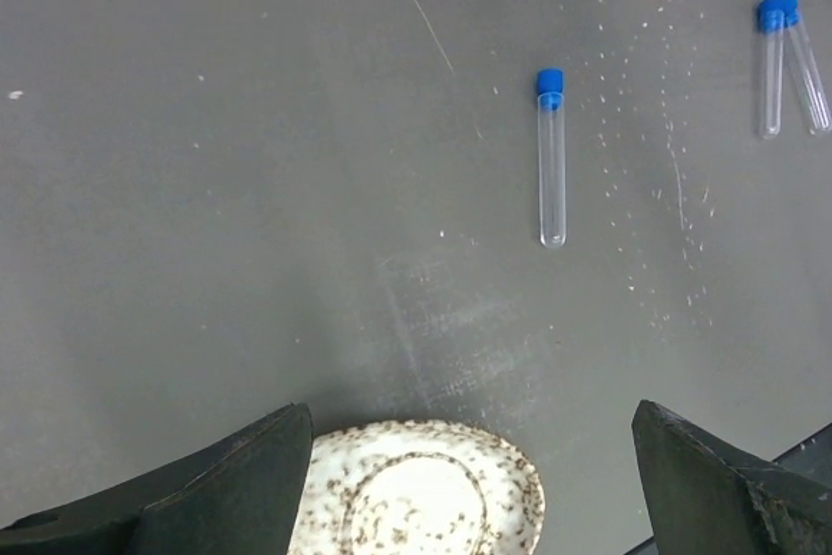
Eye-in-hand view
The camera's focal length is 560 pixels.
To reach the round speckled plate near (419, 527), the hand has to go left.
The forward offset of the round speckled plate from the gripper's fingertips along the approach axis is 2 cm.
